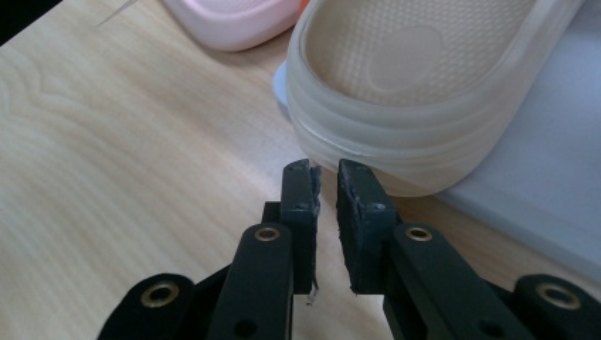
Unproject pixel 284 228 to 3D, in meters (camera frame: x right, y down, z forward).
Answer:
(-0.004, 0.014, 0.075)

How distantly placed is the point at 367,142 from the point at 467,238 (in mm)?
70

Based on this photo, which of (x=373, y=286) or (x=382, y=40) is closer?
(x=373, y=286)

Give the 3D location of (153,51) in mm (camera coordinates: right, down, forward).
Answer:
(-106, -86, 223)

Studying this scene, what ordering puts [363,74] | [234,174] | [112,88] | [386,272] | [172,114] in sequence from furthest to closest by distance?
1. [112,88]
2. [172,114]
3. [234,174]
4. [363,74]
5. [386,272]

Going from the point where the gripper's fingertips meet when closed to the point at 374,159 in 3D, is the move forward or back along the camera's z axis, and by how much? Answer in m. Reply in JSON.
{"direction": "back", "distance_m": 0.018}

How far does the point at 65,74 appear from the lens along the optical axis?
23.0 cm

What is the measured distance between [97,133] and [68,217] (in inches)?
2.19

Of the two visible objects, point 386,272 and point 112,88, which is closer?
point 386,272

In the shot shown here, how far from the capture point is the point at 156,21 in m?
0.239

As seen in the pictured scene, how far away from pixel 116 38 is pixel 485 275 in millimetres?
284

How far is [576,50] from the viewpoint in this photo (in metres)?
0.146

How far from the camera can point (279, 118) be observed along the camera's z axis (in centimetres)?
17.3

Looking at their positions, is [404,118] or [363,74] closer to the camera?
[404,118]

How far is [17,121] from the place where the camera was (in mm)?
215

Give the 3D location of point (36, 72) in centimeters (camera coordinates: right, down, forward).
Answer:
(-20.5, -7.5, 23.7)

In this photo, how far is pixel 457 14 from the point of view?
127 millimetres

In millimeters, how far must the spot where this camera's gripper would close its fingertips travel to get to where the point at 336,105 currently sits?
31

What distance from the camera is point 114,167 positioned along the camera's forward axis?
0.588 ft

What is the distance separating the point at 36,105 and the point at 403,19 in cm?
25.0

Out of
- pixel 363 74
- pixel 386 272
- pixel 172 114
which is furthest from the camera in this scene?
pixel 172 114

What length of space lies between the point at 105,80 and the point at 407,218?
220mm

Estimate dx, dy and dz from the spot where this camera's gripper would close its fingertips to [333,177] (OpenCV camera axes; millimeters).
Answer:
(7, -3, 29)

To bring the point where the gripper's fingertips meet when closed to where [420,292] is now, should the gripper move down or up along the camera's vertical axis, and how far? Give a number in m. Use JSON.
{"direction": "down", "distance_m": 0.016}

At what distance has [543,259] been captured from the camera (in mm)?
118

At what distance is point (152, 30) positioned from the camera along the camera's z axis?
0.235m

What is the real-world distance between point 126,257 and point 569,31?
0.246 metres
